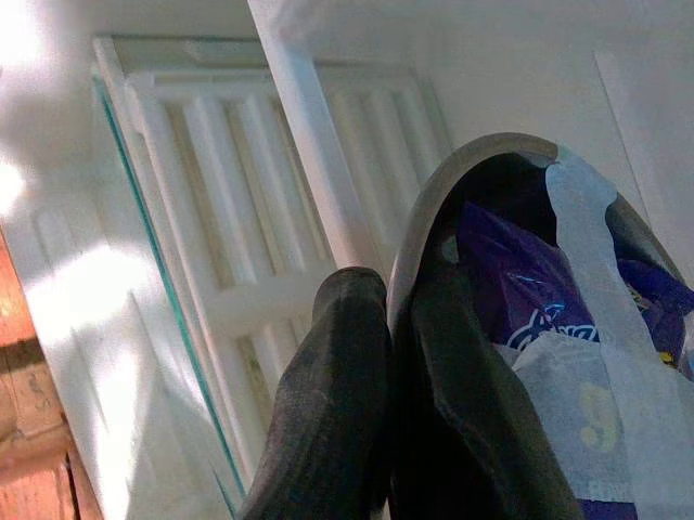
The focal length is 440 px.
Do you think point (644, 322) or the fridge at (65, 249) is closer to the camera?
point (644, 322)
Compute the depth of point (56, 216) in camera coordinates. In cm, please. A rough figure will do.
around 43 centimetres
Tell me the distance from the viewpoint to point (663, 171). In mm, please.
around 247 millimetres
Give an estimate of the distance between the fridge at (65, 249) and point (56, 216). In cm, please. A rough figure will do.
around 3 centimetres
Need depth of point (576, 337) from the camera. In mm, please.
around 103 millimetres
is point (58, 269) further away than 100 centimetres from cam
no
